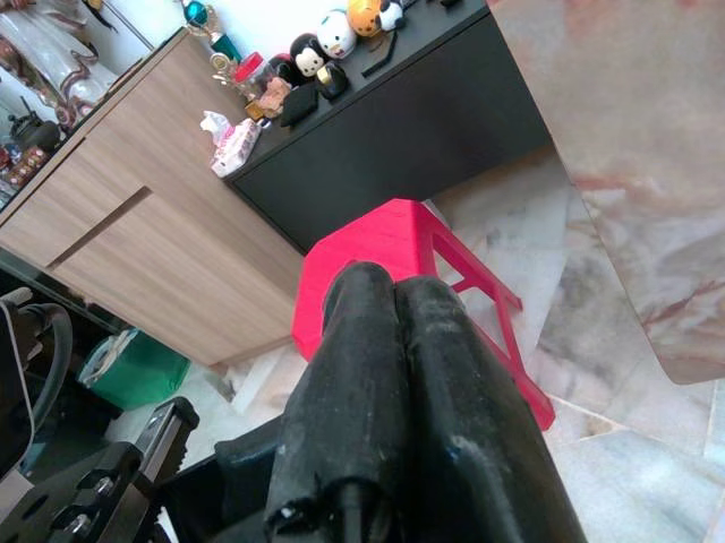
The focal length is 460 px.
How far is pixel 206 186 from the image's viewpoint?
117.0cm

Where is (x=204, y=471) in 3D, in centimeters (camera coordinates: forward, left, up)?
(14.3, 4.9, -6.4)

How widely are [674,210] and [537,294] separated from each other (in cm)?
67.2

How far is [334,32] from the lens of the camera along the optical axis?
46.58 inches

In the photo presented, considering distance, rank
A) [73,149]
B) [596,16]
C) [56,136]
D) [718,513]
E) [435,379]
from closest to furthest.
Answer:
[435,379] < [596,16] < [718,513] < [73,149] < [56,136]

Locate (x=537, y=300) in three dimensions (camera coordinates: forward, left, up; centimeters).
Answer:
(103.2, -40.2, -7.6)

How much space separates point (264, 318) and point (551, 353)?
812 millimetres

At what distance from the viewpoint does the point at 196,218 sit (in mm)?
1114

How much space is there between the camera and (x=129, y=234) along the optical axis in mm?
1162

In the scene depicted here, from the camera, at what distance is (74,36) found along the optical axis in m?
1.295

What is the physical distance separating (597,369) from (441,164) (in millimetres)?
563

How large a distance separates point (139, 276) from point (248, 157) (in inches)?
18.45

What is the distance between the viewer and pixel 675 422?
73.1cm

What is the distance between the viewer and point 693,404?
0.731 meters

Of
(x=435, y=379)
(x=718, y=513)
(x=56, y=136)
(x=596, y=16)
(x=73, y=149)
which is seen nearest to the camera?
(x=435, y=379)

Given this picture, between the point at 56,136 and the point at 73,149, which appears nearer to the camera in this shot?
the point at 73,149

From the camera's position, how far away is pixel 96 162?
1.007 metres

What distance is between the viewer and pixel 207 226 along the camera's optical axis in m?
1.130

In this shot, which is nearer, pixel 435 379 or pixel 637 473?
pixel 435 379

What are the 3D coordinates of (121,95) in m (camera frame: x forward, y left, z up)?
(1.065, 0.563, 0.404)

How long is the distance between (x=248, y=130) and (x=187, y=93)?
0.199 m

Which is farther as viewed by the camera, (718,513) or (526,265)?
(526,265)

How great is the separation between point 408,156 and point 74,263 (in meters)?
0.973
